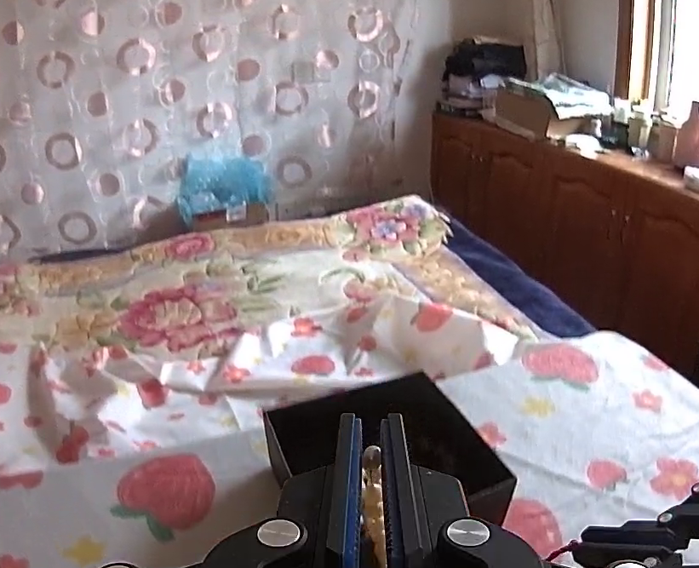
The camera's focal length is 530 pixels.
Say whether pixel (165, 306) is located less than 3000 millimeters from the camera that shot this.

yes

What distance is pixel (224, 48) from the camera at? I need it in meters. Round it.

1.89

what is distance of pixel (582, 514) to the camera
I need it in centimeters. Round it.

33

